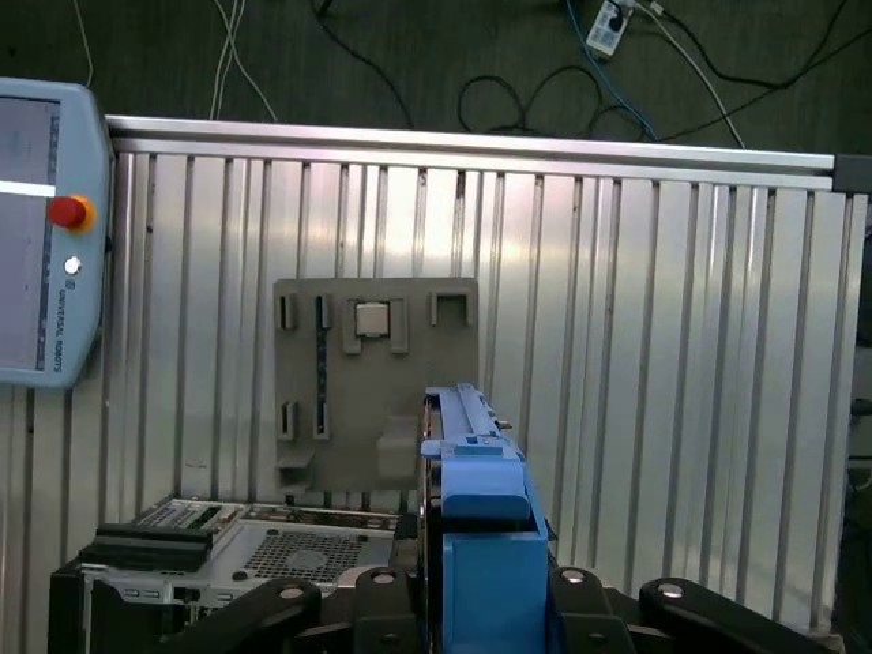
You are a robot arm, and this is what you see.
Can I get the width of the small silver chip?
A) 2.5 inches B) 1.3 inches C) 0.7 inches D) 4.6 inches
=> B) 1.3 inches
I'm trying to tell which is farther from the camera, the disk or the small silver chip.
A) the disk B) the small silver chip
=> B) the small silver chip
Distance between the disk near (474, 469) and the teach pendant near (42, 230) please
A) 22.8 inches B) 41.8 inches
=> A) 22.8 inches
